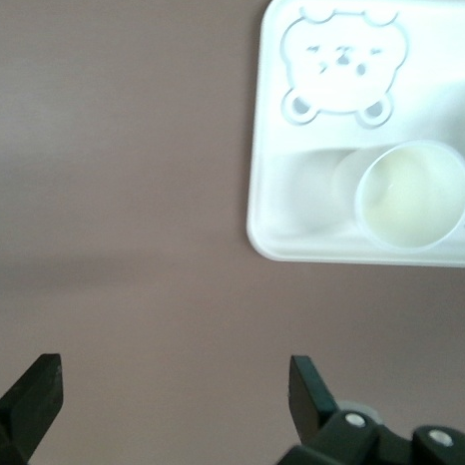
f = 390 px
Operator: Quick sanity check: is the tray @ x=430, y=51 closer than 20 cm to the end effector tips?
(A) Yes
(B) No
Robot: B
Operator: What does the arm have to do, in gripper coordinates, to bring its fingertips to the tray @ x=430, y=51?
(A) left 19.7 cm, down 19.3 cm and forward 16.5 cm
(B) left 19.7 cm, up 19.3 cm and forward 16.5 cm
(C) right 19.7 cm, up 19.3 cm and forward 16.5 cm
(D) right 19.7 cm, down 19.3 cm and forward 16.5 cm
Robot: C
